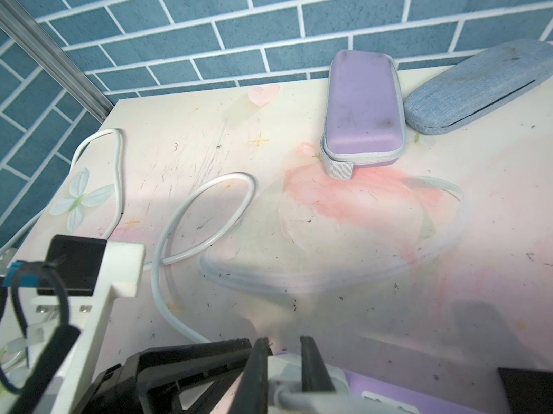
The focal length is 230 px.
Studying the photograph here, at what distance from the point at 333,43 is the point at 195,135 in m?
0.236

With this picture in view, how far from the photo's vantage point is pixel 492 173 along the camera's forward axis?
22.6 cm

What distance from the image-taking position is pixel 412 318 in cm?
18.5

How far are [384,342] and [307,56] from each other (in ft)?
1.154

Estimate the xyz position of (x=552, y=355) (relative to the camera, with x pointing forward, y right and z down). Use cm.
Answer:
(15.4, 19.1, 9.6)

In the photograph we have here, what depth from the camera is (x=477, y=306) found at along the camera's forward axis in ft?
0.585

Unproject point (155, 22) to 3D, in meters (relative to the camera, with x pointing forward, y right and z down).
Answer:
(0.353, -0.178, -0.252)

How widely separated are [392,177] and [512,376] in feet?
0.567

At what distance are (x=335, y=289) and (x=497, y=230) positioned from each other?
149 mm

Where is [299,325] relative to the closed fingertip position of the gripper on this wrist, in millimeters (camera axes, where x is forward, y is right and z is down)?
(110, 19, 45)

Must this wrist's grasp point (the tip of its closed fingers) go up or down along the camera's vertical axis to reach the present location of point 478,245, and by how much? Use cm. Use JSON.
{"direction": "up", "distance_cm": 2.2}

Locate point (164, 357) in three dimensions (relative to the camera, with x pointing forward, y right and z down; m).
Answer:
(0.121, -0.059, 0.074)

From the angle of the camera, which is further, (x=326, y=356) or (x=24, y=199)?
(x=24, y=199)

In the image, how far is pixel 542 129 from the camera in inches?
9.24

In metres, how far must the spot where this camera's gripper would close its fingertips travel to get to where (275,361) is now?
0.048

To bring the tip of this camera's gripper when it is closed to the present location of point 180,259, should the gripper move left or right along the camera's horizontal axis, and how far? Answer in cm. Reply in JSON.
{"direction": "left", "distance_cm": 11.2}

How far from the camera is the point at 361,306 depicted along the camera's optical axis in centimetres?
19.8

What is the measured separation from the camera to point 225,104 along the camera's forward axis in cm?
39.2

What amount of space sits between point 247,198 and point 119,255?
0.162 meters

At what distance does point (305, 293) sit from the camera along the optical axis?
0.706 ft

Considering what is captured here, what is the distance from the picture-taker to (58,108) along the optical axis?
431 mm

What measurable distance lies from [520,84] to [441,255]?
0.190 metres

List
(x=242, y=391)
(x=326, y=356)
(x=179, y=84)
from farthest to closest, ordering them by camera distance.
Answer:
(x=179, y=84)
(x=326, y=356)
(x=242, y=391)

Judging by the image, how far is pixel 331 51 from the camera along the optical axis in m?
0.337

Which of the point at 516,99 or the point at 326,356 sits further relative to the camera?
the point at 516,99

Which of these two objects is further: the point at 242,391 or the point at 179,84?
the point at 179,84

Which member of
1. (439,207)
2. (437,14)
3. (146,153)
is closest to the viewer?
(439,207)
